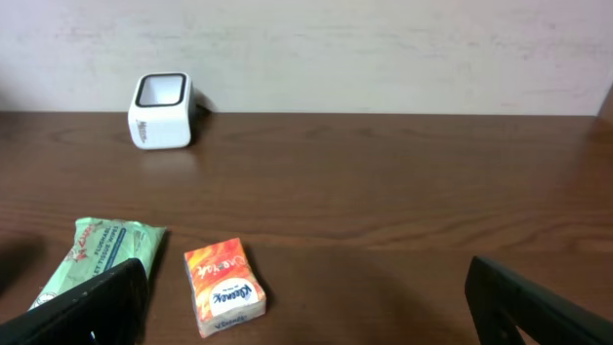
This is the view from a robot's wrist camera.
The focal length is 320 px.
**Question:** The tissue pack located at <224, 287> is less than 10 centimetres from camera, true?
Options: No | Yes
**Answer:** No

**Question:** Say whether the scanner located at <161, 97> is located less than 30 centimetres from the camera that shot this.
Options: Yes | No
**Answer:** No

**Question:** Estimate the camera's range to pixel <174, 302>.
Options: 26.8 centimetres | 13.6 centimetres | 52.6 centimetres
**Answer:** 26.8 centimetres

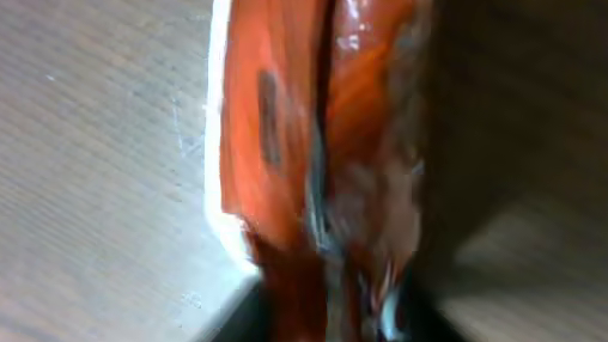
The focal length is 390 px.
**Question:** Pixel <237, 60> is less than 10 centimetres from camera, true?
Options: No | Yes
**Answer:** Yes

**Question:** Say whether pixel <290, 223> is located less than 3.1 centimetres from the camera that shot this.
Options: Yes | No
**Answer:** No

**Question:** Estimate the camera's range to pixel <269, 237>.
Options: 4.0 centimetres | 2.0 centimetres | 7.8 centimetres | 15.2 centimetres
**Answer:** 7.8 centimetres

